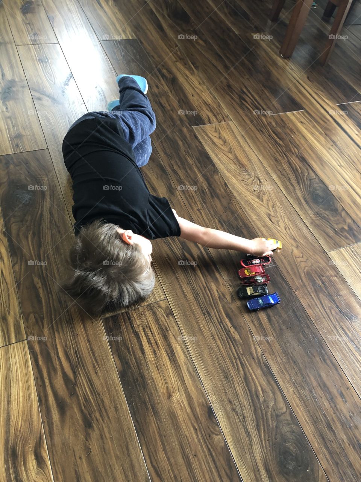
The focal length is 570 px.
Prompt: Camera-to-young boy lying on floor range? (Unit: m)
Response: 1.53 metres.

